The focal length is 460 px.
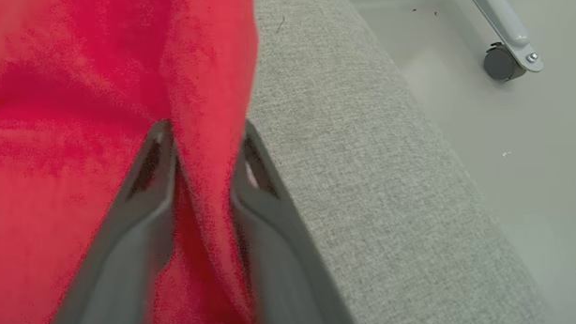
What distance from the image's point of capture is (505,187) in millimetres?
663

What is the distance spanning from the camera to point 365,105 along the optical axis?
26.4 centimetres

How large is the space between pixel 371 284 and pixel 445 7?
68.5 cm

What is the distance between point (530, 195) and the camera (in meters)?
0.669

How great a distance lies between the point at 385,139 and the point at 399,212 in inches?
1.60

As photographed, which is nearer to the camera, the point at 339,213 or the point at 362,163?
the point at 339,213

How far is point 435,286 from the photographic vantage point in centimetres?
22.3

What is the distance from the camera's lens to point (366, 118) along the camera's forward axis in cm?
25.8

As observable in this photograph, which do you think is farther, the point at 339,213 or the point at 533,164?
the point at 533,164

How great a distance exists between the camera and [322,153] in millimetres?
234

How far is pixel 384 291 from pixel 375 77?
12.3 centimetres

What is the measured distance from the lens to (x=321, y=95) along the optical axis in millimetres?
255

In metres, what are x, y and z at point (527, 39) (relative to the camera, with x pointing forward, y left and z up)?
(0.763, -0.355, 0.186)

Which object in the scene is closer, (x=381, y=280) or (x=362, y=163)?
(x=381, y=280)

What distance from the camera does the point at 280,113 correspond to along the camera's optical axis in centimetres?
23.6

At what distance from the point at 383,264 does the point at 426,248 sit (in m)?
0.025

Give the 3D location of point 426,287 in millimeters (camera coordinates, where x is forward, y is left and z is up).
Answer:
(221, -56, -52)

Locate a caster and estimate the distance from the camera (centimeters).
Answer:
(504, 64), 77.1 centimeters
